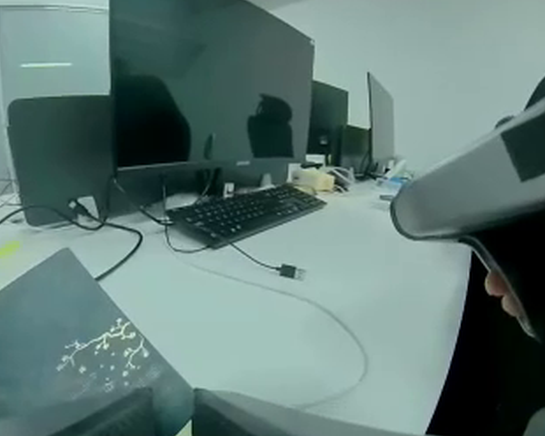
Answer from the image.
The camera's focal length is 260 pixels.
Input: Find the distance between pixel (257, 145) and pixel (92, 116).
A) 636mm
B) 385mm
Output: B
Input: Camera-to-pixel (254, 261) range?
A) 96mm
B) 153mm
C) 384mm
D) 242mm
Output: C
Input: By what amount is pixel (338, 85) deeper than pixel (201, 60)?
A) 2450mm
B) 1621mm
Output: A
